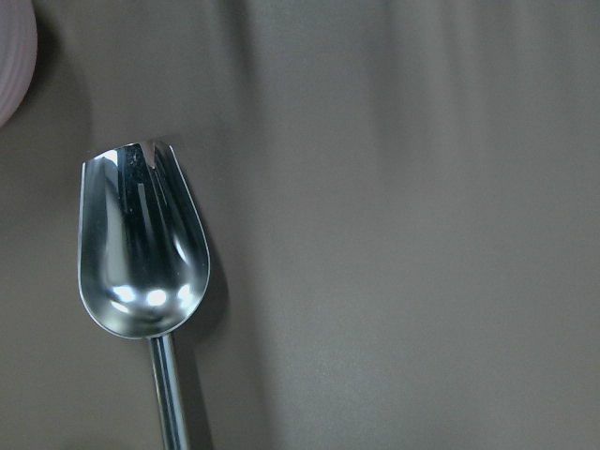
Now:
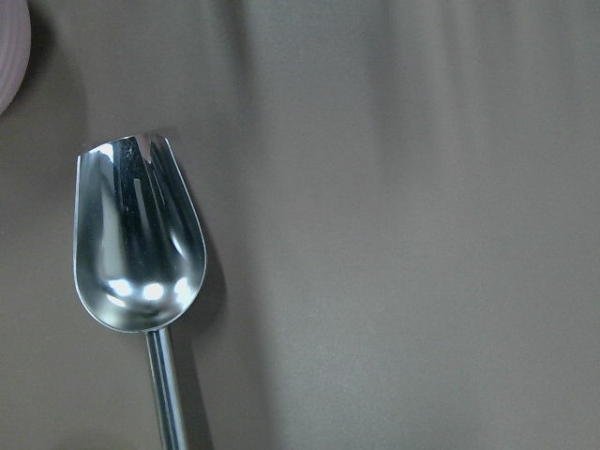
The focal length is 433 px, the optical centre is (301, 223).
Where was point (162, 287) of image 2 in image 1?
[165, 293]
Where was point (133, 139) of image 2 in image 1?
[138, 145]
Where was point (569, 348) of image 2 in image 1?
[569, 355]
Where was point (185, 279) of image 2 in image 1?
[188, 286]
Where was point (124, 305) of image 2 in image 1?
[127, 311]
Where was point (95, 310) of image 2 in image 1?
[98, 316]
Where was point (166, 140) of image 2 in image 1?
[170, 147]
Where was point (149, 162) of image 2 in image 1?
[153, 168]
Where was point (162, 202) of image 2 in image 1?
[166, 209]
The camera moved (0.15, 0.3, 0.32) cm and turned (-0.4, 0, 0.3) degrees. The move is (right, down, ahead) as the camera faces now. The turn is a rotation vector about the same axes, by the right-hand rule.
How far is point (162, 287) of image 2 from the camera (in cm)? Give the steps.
Same point in image 1: (165, 293)
Lens distortion: small
Corrected for the turn = (165, 293) rotated by (0.4, 0, -0.3) degrees = (166, 291)
Shift in x = 166 - 162 = 4 px, too small to triangulate
Depth ~ 31.5 cm
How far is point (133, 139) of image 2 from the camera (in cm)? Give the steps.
Same point in image 1: (138, 145)
Lens distortion: small
Corrected for the turn = (138, 145) rotated by (0.4, 0, -0.3) degrees = (137, 143)
Shift in x = 137 - 133 = 4 px, too small to triangulate
Depth ~ 33.0 cm
